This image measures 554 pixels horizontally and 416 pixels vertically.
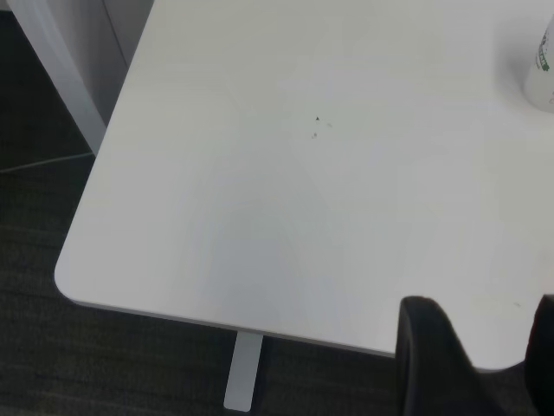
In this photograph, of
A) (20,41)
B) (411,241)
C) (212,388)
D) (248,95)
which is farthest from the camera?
(20,41)

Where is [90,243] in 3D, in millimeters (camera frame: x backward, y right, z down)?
(-514, -185, 28)

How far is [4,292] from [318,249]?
1.276 metres

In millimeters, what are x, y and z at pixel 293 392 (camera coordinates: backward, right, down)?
(-1358, 26, 454)

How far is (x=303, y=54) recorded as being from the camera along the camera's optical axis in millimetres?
613

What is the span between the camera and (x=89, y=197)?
0.534 meters

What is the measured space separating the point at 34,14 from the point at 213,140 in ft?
0.650

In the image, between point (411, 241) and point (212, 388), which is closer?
point (411, 241)

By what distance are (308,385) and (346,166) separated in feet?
3.124

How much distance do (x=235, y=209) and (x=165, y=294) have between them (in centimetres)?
10.6

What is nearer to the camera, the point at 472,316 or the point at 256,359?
the point at 472,316

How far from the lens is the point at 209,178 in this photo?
54.3cm

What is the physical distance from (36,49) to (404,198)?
15.19 inches

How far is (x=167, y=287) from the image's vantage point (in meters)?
0.493

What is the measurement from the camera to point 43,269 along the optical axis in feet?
4.955

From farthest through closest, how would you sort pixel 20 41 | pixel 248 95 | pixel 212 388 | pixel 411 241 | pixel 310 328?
pixel 20 41 > pixel 212 388 > pixel 248 95 > pixel 411 241 > pixel 310 328

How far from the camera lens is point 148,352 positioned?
1.407 metres

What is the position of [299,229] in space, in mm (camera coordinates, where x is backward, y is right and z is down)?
(-517, 17, 15)

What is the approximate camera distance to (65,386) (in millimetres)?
1373

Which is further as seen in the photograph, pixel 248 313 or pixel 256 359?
pixel 256 359

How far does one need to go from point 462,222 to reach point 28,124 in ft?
5.309

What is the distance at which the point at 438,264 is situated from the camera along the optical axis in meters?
0.500

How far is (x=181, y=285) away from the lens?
494 millimetres
